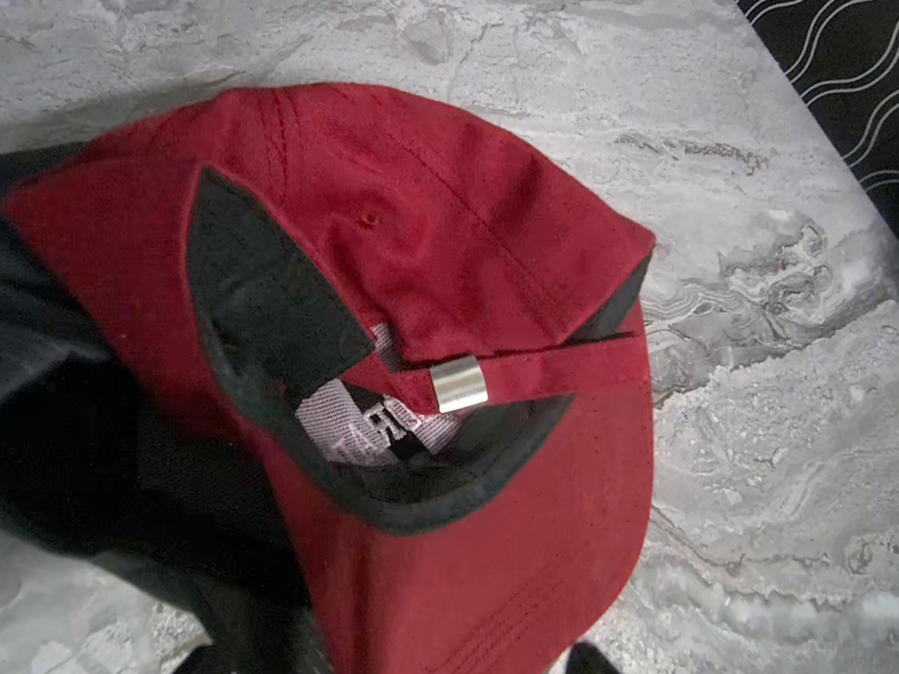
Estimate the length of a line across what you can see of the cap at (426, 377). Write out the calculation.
Actual span ≈ 21.7 cm
Opposite edges: (240, 90), (588, 626)
Span in pixels = √((588 − 240)² + (626 − 90)²) = 639 px
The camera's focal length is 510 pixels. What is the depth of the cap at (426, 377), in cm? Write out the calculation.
Distance from the camera = focal length × actual span / span in pixels = 510 × 21.7 / 639 = 17.3 cm
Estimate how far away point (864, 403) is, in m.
0.308
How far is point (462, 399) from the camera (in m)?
0.201
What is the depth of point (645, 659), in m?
0.225
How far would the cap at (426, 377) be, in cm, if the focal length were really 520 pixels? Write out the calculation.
Distance from the camera = focal length × actual span / span in pixels = 520 × 21.7 / 639 = 17.7 cm
